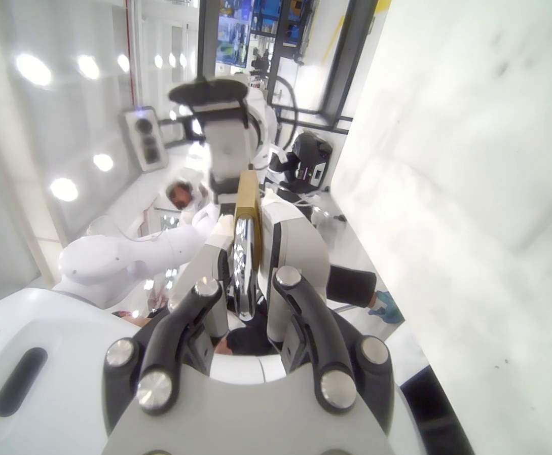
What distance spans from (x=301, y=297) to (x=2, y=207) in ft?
16.02

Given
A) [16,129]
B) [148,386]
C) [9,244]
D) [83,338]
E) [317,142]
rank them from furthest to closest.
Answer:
[9,244], [16,129], [317,142], [83,338], [148,386]

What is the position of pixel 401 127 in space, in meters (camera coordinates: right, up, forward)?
(0.172, 0.136, 0.344)

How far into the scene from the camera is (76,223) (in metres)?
3.99

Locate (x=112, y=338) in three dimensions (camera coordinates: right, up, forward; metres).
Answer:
(-0.206, -0.141, 0.286)

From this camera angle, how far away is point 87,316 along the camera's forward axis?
0.29 meters

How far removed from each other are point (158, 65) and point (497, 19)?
6271mm

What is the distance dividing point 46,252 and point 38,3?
3.64m

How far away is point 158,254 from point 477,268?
19.55 inches

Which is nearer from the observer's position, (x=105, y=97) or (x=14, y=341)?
(x=14, y=341)

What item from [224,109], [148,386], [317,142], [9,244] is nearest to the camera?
[148,386]

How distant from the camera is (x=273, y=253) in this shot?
11.1 cm

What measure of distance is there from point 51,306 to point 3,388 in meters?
0.11

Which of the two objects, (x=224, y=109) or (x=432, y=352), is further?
(x=432, y=352)

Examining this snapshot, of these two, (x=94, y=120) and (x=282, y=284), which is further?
(x=94, y=120)

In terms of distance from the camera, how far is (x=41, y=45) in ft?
9.64

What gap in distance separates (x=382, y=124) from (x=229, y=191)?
0.29 meters

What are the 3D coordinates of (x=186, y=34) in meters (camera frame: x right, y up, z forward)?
(-1.820, 3.980, 4.727)

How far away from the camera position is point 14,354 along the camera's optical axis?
214mm

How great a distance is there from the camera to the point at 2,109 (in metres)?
2.67

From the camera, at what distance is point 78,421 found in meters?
0.21

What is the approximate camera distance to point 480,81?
0.742ft

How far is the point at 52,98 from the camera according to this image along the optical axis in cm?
322.9
